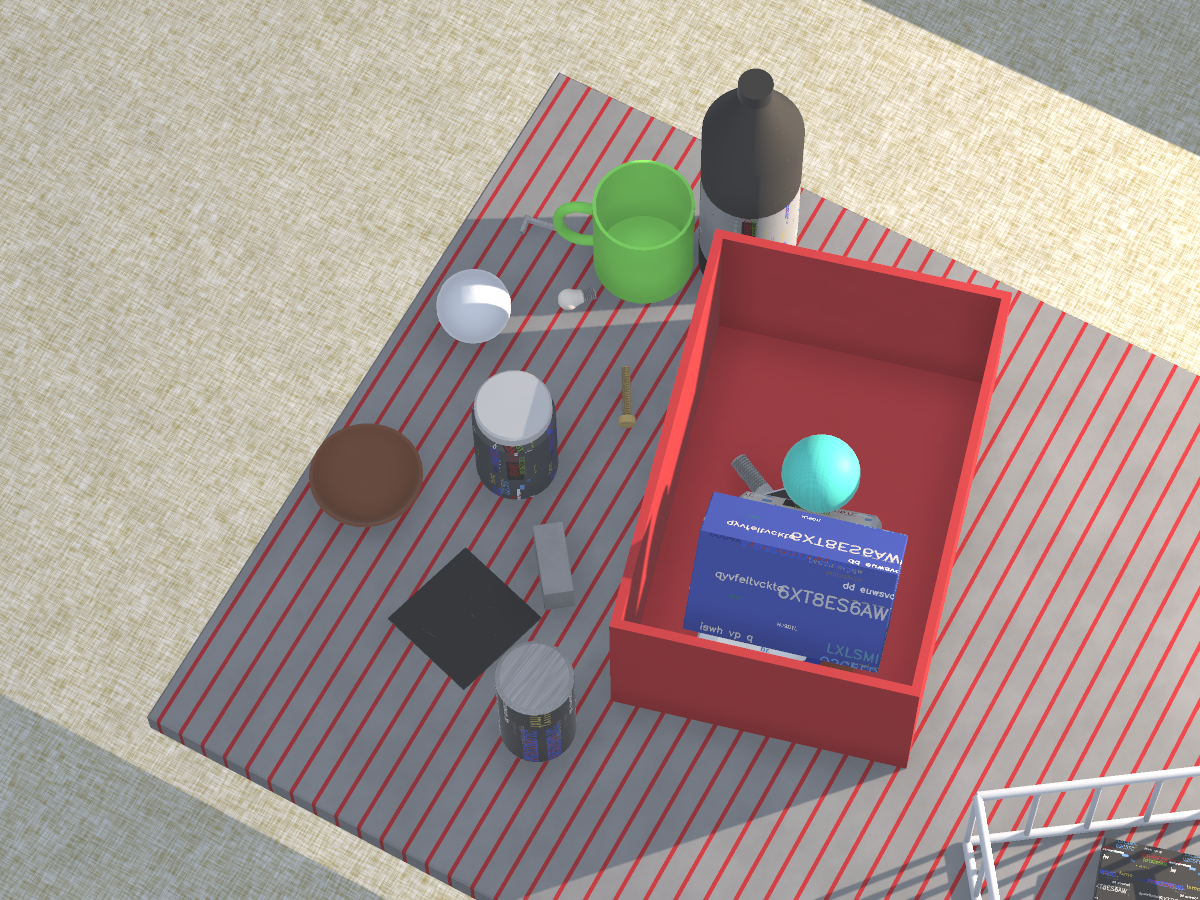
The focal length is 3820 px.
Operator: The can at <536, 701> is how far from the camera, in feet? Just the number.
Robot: 10.4
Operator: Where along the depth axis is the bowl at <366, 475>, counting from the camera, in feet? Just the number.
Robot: 11.1
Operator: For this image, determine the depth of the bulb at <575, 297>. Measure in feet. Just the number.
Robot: 11.3
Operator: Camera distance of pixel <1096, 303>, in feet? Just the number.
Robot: 13.7
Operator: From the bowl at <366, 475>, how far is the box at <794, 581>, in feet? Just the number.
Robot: 1.5
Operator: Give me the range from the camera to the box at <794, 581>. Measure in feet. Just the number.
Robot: 10.3
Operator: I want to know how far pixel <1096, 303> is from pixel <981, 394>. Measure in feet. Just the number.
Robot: 3.2
